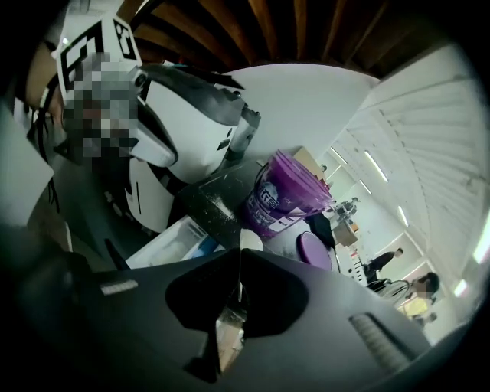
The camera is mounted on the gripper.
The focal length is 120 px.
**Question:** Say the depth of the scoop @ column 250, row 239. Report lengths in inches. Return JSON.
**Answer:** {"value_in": 5.1}

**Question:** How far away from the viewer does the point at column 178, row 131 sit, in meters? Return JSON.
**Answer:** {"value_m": 0.332}

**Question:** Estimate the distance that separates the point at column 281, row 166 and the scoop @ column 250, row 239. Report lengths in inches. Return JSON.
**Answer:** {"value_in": 5.4}

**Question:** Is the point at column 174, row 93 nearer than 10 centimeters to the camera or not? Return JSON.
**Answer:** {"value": false}

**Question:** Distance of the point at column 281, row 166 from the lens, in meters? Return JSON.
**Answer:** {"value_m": 0.200}

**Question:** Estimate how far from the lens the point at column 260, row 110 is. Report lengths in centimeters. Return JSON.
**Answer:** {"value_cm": 125.7}

